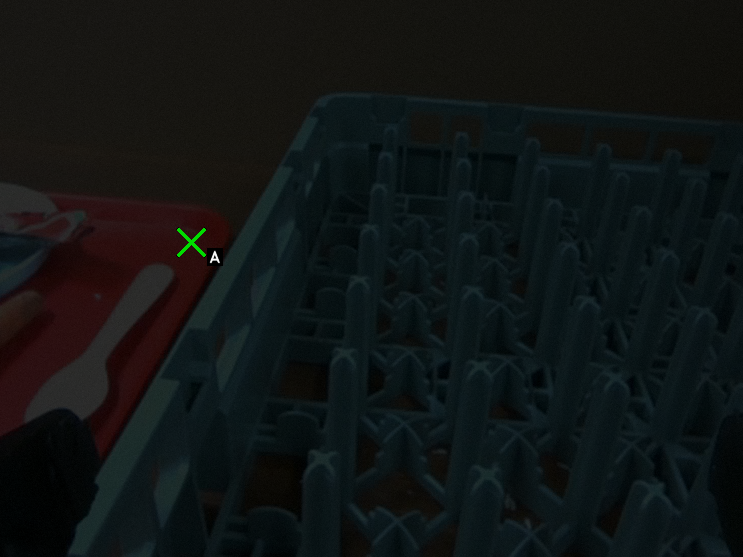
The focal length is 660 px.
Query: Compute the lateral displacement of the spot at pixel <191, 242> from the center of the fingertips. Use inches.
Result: left by 6.3
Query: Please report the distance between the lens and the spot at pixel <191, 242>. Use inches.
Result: 19.5
